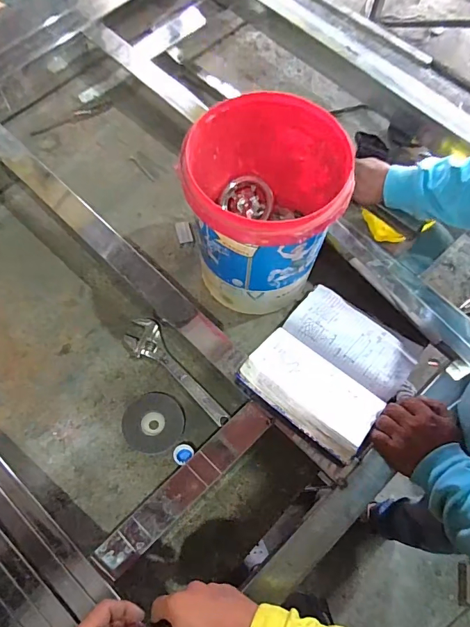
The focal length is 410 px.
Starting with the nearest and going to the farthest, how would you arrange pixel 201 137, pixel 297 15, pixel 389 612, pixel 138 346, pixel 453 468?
pixel 453 468, pixel 201 137, pixel 138 346, pixel 297 15, pixel 389 612

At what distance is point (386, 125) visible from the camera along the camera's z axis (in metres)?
0.945

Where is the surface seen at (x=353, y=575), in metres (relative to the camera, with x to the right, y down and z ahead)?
(0.382, 0.842, 1.185)

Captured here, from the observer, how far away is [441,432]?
21.50 inches

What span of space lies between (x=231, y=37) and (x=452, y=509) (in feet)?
3.555

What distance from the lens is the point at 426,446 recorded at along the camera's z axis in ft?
1.808

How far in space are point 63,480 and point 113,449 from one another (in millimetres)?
90

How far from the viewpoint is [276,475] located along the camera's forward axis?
0.608 m

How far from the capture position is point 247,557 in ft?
1.843

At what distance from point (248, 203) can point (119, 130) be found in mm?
399

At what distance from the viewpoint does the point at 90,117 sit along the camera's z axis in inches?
38.38

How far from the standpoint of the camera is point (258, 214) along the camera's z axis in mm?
736

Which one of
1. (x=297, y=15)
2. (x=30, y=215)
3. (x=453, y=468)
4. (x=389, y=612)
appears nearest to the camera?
(x=453, y=468)

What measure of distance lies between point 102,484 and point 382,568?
1066 mm

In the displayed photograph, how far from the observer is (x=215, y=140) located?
2.143 feet

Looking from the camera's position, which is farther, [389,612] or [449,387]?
[389,612]

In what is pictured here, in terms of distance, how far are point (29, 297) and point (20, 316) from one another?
4.0 centimetres

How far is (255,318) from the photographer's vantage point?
76.3 centimetres

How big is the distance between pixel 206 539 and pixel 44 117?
899 millimetres

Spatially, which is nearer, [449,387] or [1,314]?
[449,387]

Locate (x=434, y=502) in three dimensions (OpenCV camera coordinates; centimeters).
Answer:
(27.2, 26.0, 52.5)

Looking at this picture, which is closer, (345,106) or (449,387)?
(449,387)

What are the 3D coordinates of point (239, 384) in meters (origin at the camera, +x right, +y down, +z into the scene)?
(0.007, 0.116, 0.633)
